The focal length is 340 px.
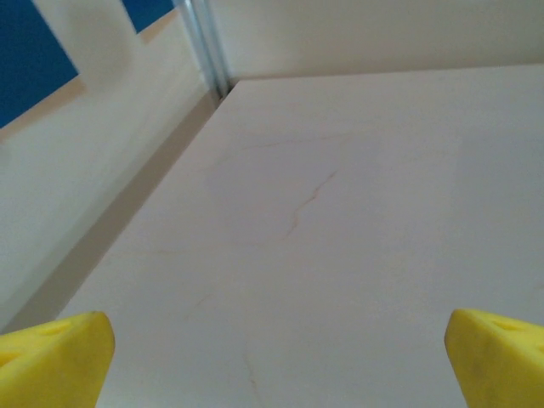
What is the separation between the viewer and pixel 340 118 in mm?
421

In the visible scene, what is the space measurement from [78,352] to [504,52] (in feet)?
1.795

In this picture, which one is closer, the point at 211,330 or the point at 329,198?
the point at 211,330

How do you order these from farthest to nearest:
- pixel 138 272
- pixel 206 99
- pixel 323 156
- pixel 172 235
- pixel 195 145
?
pixel 206 99 > pixel 195 145 > pixel 323 156 > pixel 172 235 > pixel 138 272

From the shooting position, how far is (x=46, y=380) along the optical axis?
0.070 meters

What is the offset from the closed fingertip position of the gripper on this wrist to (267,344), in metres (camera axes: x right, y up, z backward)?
(-0.005, -0.065, -0.143)

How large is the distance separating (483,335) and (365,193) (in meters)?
0.249

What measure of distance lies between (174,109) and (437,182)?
1.264 feet

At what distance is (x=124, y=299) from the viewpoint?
29.0 centimetres

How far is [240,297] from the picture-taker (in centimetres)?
26.8

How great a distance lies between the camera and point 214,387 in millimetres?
223

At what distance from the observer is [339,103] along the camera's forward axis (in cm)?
44.8

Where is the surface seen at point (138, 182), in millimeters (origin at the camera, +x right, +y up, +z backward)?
(-173, 27, -428)

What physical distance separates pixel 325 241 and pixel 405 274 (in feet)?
0.230

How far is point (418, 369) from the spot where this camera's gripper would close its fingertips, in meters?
0.158

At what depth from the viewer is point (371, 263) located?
10.44 inches

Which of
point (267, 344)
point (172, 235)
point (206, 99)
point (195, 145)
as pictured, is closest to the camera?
point (267, 344)

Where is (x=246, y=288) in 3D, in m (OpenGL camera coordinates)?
(-0.021, -0.069, -0.273)

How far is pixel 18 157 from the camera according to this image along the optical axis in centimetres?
31.1

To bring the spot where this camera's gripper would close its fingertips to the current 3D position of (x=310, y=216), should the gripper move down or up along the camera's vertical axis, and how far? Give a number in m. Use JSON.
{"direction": "up", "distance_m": 0.023}

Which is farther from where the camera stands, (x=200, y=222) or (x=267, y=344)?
(x=200, y=222)

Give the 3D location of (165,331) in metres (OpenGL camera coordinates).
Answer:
(-0.084, -0.100, -0.260)

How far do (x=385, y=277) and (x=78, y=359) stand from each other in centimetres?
22.0

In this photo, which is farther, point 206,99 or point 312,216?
point 206,99

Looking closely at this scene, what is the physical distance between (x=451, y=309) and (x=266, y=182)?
0.691 ft

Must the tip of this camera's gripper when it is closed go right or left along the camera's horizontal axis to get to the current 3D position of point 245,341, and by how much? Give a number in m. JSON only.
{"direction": "left", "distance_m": 0.021}

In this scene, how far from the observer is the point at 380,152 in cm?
35.7
